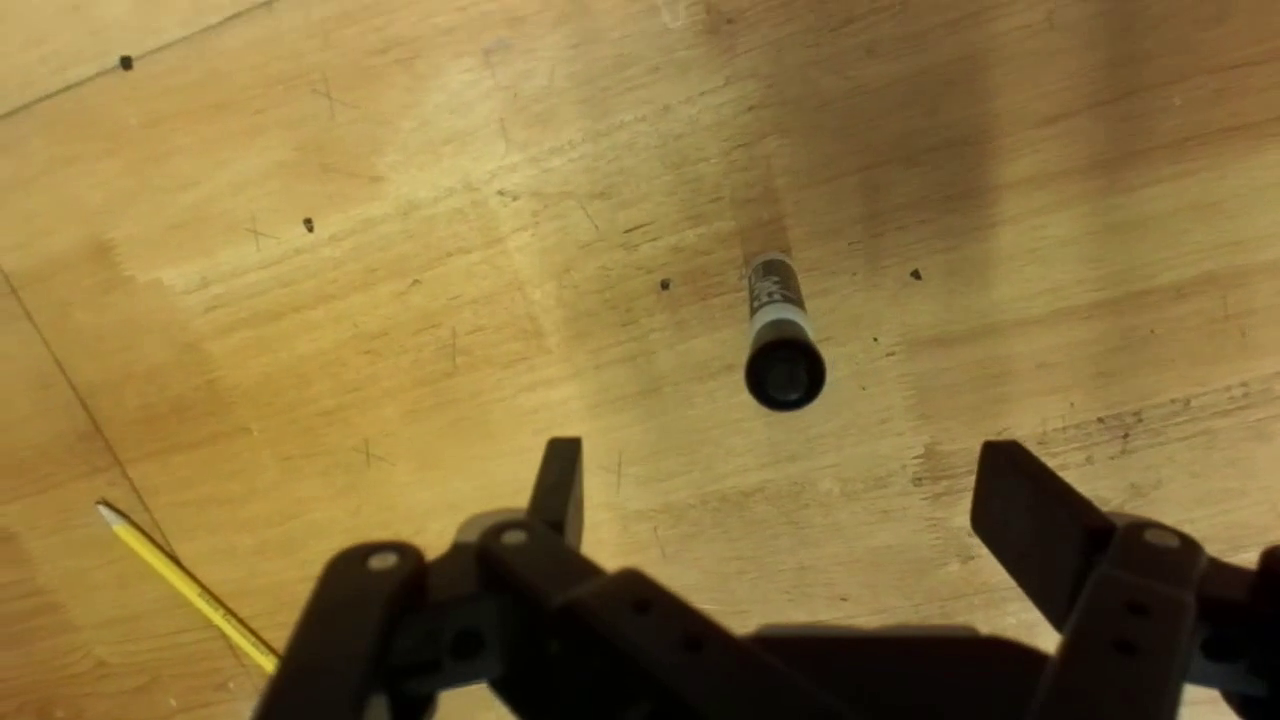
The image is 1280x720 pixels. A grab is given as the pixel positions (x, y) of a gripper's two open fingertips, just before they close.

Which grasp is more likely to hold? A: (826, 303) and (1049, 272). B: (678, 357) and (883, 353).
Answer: B

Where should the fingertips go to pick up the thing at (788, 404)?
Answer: [[703, 351], [857, 323]]

